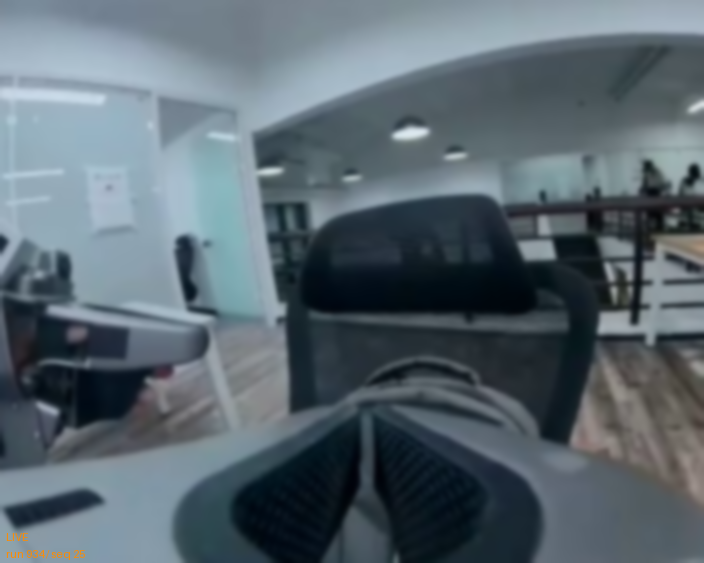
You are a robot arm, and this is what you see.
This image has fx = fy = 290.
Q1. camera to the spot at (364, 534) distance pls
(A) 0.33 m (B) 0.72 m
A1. (A) 0.33 m

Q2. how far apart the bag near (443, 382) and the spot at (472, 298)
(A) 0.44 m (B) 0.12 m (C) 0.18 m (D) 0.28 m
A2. (B) 0.12 m

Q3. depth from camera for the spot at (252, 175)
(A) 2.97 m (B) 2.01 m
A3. (A) 2.97 m

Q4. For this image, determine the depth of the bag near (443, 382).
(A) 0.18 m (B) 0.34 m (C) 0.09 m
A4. (B) 0.34 m

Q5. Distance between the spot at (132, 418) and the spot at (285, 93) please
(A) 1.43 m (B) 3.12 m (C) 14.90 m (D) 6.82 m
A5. (B) 3.12 m

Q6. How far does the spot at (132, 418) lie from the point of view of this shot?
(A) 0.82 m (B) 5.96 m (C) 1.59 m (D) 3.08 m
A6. (C) 1.59 m

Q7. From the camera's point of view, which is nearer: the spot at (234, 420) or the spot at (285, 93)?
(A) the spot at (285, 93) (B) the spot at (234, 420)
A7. (B) the spot at (234, 420)

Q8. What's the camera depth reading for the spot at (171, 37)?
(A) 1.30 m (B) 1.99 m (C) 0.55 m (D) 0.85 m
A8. (B) 1.99 m

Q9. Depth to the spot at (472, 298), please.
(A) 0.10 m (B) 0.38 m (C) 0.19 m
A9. (B) 0.38 m

